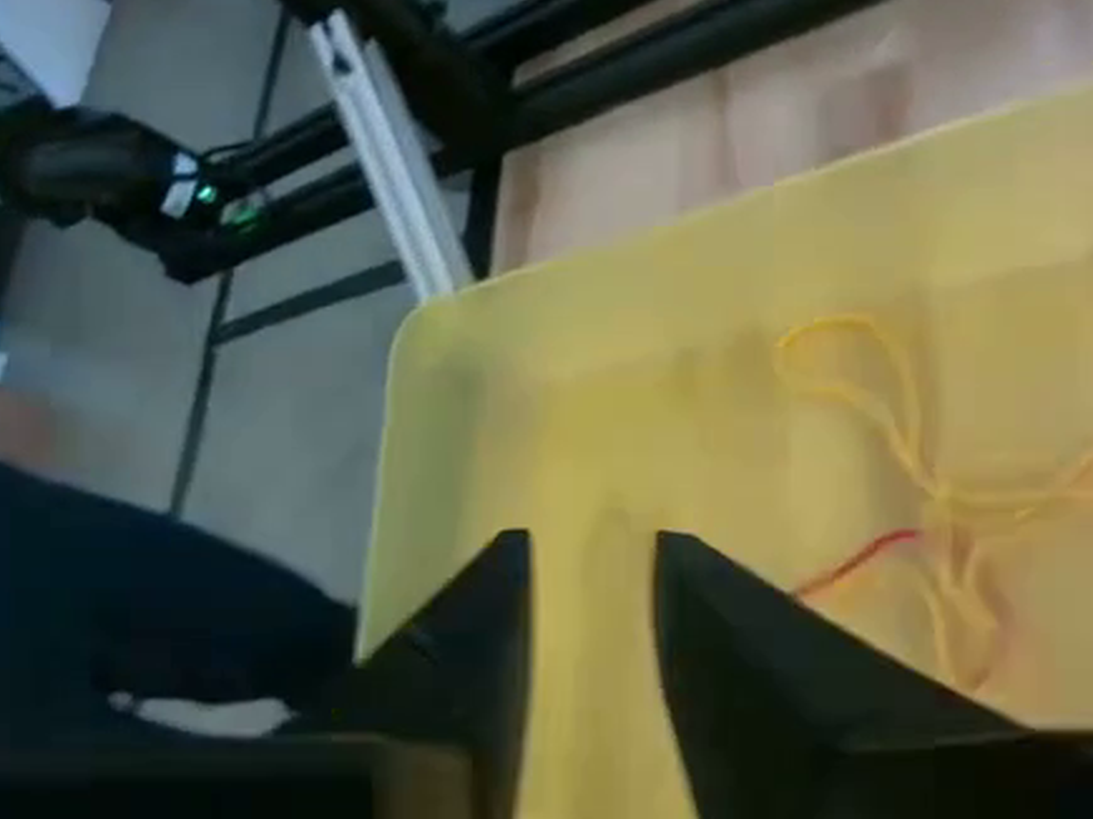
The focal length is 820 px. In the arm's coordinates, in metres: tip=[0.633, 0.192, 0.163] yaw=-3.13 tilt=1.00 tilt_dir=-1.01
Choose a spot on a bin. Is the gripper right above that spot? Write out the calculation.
Bin: at (734, 363)
Spot straight below the gripper: (937, 701)
Offset right in the picture ≈ -0.045 m
Offset up in the picture ≈ 0.120 m
Picture right, in the arm's axes = (cos(yaw), sin(yaw)) = (cos(-3.13), sin(-3.13)) = (-1.000, -0.012)
Picture up, in the arm's axes = (-sin(yaw), cos(yaw)) = (0.012, -1.000)
Move = offset right × picture right + offset up × picture up = -0.045 × (-1.000, -0.012) + 0.120 × (0.012, -1.000) = (0.046, -0.119) m
New position = tip + move = (0.633, 0.192) + (0.046, -0.119) = (0.679, 0.073) m
Distance to move = √(0.046² + (-0.119)²) = 0.128 m
Lined up (within 0.02 m)? 0.128 ≥ 0.02, so no
